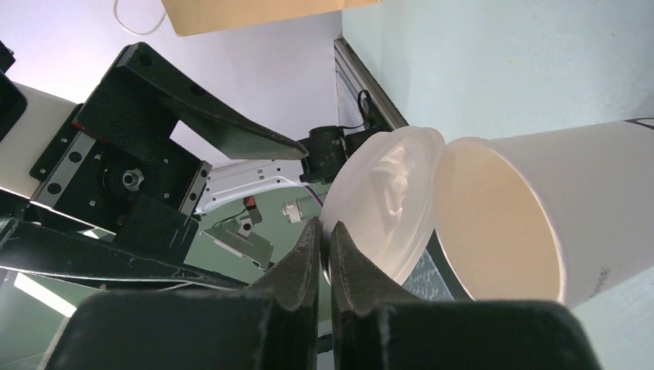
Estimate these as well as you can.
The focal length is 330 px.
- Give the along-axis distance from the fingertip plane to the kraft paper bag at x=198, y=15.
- 31.6 cm.
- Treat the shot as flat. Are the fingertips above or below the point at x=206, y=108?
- Below.
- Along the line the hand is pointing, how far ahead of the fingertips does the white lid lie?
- 1.5 cm.
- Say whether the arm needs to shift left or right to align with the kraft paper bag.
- Left.
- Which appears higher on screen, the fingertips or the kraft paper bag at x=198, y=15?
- The kraft paper bag at x=198, y=15.
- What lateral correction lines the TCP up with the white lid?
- 2.6 cm right.
